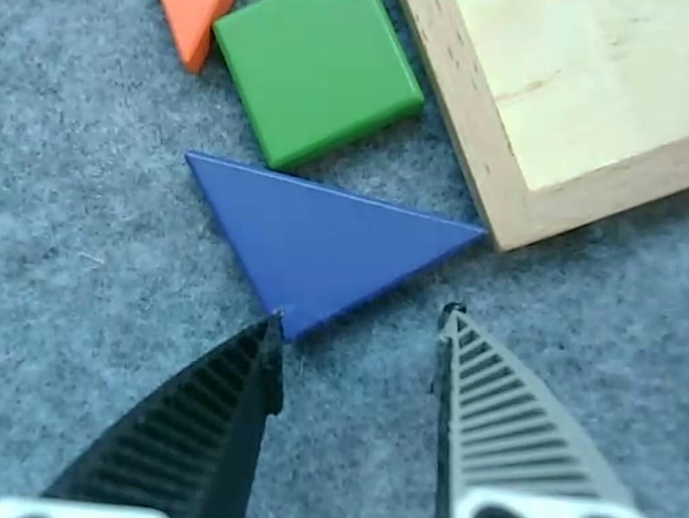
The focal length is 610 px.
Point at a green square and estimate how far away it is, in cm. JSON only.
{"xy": [319, 60], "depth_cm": 12.6}
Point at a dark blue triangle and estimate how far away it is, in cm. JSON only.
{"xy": [327, 244], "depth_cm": 12.3}
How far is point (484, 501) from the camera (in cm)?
7.3
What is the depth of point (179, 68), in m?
0.139
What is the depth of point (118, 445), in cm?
8.9
